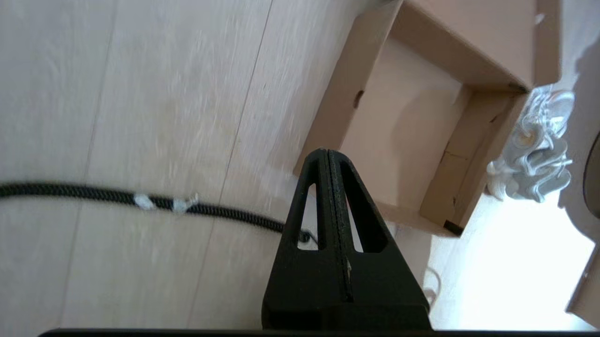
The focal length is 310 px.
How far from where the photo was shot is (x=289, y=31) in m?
0.506

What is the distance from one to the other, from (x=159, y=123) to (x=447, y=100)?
0.568 m

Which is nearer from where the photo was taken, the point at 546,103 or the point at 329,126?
the point at 329,126

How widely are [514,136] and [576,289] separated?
2.632 feet

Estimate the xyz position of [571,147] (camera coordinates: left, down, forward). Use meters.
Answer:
(-0.774, -0.067, 0.843)

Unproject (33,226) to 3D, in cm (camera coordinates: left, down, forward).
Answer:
(40.7, 8.5, 47.3)

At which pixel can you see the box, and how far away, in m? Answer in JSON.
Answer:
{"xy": [398, 131], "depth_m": 0.626}

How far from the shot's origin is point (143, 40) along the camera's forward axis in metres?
0.455

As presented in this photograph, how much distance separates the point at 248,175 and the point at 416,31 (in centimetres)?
38.0

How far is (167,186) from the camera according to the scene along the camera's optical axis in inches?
20.59

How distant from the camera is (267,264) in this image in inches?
24.14

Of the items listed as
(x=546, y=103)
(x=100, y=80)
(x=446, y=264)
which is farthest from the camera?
(x=446, y=264)

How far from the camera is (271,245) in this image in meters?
0.603

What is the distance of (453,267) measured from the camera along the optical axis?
2.635 ft

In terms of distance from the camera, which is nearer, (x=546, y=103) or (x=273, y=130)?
(x=273, y=130)

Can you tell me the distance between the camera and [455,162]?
633 mm

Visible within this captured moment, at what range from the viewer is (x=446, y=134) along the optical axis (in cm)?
66.2

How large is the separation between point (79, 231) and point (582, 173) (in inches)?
49.98
